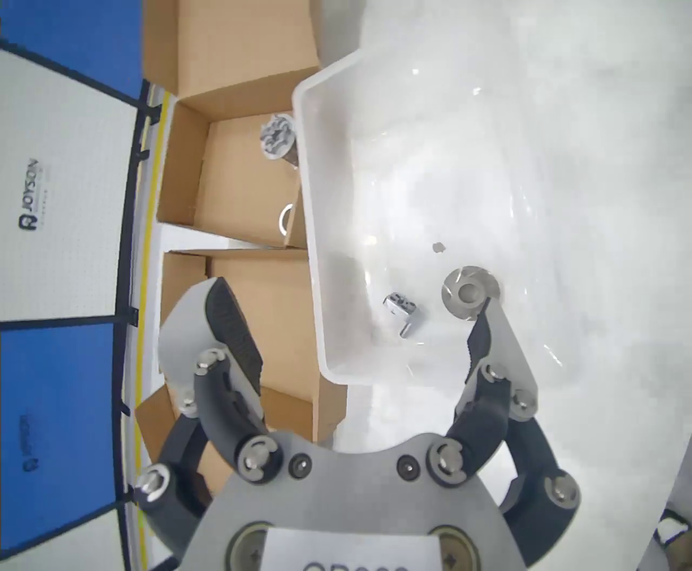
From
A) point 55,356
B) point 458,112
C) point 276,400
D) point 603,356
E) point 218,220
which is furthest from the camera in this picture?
point 55,356

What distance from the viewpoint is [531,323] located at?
0.23m

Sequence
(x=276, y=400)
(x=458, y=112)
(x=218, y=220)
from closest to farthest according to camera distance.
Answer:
(x=458, y=112) < (x=276, y=400) < (x=218, y=220)

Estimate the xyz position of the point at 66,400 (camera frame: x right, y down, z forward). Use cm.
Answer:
(-101.1, 42.2, 88.3)

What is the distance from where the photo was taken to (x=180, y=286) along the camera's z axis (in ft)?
1.38

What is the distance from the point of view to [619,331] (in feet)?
0.66

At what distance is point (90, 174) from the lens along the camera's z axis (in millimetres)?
865

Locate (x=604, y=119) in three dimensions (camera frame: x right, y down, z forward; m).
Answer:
(0.233, -0.147, 0.203)

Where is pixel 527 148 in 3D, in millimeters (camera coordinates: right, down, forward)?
(179, -131, 234)

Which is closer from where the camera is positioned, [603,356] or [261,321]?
[603,356]

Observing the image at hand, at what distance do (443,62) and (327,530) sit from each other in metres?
0.38

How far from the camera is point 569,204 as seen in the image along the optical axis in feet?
0.72

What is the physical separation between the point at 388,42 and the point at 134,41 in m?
1.28

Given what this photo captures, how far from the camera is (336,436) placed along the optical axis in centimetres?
32.9

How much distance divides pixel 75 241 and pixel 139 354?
49.5 centimetres

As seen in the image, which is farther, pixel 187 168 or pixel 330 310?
pixel 187 168

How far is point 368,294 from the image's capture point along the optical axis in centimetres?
30.7

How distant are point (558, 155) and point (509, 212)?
6.4 centimetres

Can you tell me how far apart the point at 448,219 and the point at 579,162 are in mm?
120

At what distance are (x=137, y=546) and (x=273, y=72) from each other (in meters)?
2.83

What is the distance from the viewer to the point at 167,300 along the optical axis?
40.8cm

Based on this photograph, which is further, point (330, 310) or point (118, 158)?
point (118, 158)

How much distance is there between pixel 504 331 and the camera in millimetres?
100
